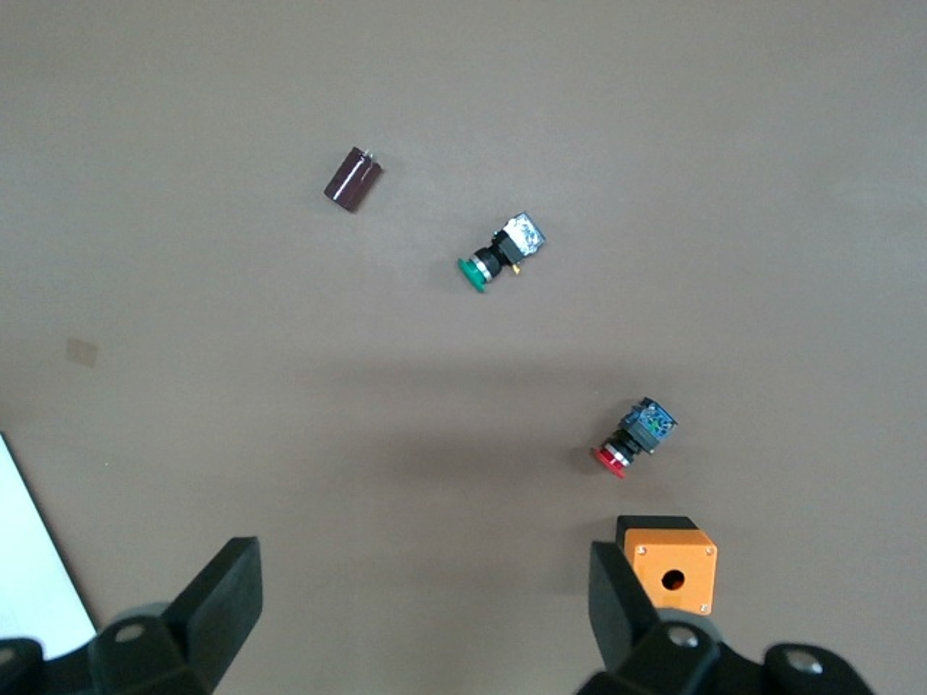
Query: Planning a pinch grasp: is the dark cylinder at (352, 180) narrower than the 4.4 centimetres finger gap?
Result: Yep
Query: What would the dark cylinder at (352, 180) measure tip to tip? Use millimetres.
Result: Approximately 51 millimetres
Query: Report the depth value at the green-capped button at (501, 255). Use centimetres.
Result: Approximately 51.2 centimetres
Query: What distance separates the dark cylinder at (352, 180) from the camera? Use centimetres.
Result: Approximately 50.0 centimetres
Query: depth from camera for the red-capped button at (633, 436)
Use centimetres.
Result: Approximately 53.4 centimetres
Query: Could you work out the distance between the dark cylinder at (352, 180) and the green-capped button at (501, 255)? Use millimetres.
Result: Approximately 150 millimetres
